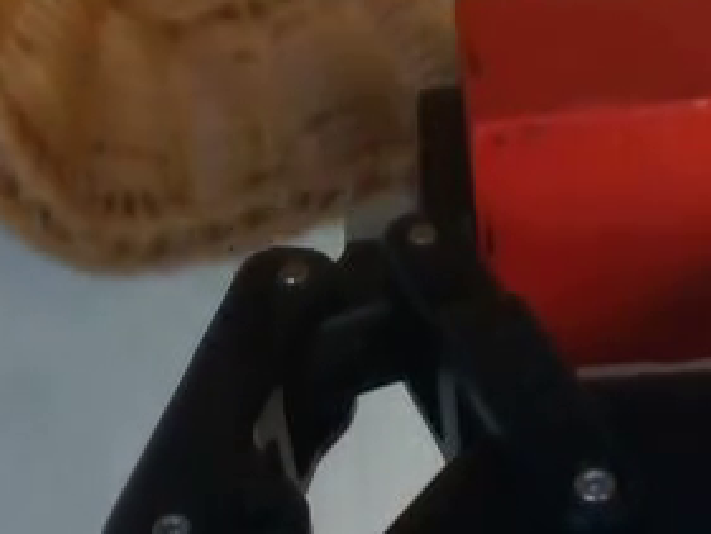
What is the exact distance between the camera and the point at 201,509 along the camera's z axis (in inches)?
6.13

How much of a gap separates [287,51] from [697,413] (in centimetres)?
21.1

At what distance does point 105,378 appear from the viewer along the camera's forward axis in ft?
1.320

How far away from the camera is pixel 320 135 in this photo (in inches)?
12.97

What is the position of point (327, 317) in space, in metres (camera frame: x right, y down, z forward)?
(-0.003, 0.006, 0.187)

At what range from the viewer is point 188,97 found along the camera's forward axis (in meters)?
0.345

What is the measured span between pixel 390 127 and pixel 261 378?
6.16 inches

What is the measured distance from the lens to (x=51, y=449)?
1.347ft

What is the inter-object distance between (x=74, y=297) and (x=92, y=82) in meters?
0.074

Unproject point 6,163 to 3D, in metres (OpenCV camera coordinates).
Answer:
(-0.066, -0.020, 0.300)

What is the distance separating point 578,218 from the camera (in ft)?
0.643

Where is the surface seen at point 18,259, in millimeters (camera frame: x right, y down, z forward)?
(-82, -2, 385)

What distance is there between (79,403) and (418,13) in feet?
0.457

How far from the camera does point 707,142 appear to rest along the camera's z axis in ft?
0.621

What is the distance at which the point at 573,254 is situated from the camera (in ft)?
0.652

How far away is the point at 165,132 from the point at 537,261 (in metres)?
0.153

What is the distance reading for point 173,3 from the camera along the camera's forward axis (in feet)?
1.149
